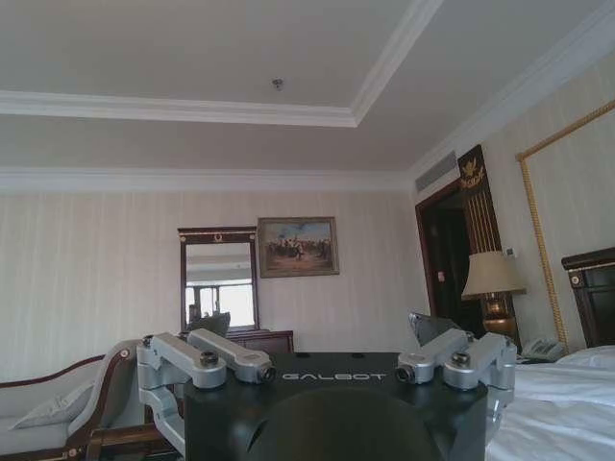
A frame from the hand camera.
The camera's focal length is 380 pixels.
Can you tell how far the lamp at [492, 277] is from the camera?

Roughly 260.3 centimeters

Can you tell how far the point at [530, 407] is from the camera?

Roughly 117.6 centimeters

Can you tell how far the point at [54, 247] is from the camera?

Roughly 327.1 centimeters

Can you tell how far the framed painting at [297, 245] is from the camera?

Roughly 377.4 centimeters

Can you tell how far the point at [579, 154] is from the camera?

Roughly 226.6 centimeters

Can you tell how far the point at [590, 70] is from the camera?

Roughly 220.6 centimeters

